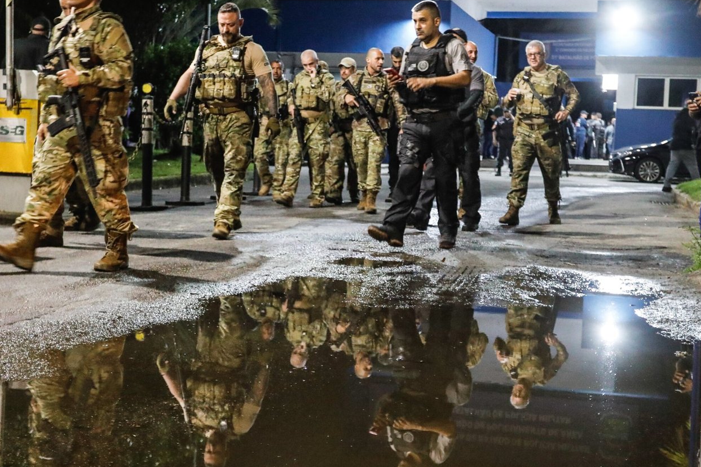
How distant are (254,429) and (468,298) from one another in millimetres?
3062

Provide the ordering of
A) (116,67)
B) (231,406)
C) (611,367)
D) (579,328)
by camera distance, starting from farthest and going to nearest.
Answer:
(116,67)
(579,328)
(611,367)
(231,406)

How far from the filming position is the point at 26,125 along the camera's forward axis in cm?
987

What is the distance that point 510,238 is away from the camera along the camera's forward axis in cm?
1035

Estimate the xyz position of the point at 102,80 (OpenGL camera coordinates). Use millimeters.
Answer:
(-1670, 1031, -7023)

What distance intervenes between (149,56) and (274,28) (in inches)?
501

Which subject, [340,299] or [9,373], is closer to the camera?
[9,373]

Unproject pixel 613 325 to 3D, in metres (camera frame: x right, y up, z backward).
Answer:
(1.47, -0.51, -5.84)

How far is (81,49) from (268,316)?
2.52 m

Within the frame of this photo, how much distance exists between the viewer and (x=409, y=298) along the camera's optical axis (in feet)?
21.4

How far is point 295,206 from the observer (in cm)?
1414

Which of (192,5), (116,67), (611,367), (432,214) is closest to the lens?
(611,367)

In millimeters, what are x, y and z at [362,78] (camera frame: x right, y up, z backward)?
(158, 2082, -13946)

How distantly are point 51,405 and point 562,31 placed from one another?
182ft

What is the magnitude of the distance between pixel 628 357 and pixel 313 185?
31.8ft

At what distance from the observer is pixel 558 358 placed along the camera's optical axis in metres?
4.98

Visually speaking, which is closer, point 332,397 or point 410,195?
point 332,397

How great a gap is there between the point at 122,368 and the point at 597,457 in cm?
209

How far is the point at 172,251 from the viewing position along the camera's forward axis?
8.56 metres

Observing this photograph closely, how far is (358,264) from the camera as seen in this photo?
7.99 metres

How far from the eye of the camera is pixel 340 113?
1427cm

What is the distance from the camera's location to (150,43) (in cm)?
2490

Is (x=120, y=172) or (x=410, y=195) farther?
(x=410, y=195)
